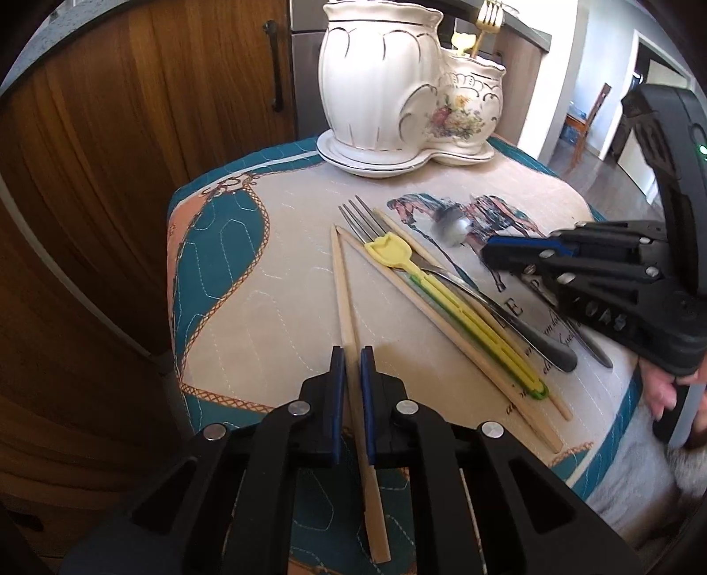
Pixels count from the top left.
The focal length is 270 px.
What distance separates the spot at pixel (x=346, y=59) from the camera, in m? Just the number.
0.129
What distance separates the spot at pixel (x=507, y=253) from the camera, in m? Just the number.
0.143
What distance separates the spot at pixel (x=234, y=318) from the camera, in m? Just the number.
0.139
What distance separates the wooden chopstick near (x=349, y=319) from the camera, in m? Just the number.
0.142
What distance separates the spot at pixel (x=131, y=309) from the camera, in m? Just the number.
0.397
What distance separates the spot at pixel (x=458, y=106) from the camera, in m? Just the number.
0.170
